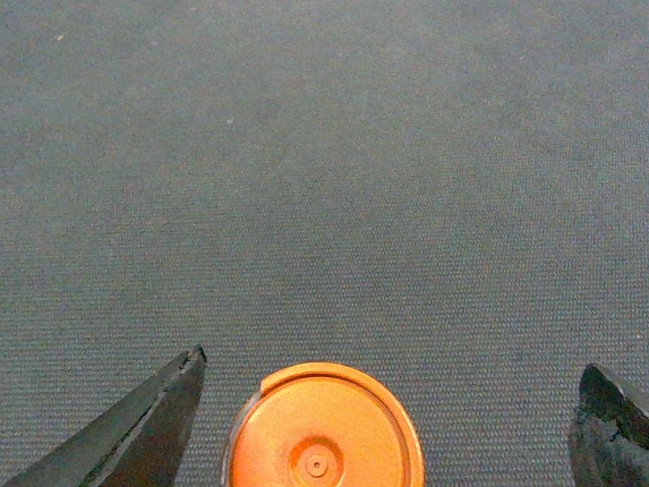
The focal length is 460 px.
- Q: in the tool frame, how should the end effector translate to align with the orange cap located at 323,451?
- 0.011 m to the left; 0.015 m down
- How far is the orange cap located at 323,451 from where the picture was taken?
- 0.099 m
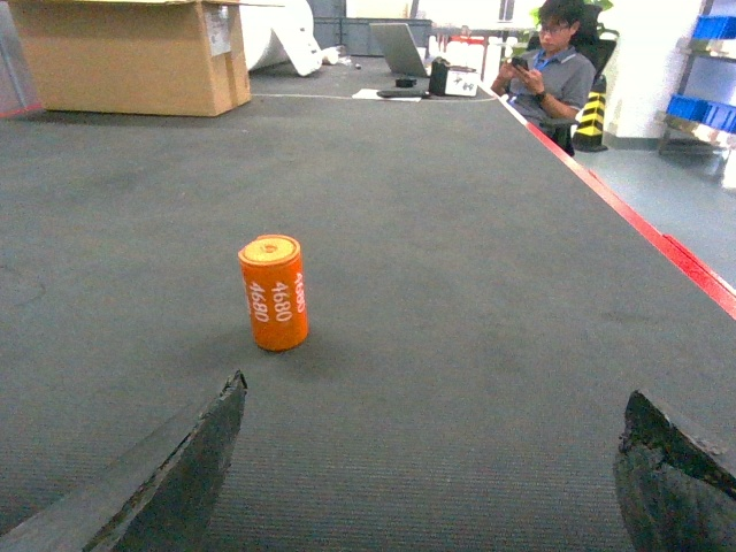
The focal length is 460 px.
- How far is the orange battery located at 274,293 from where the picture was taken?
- 0.341 m
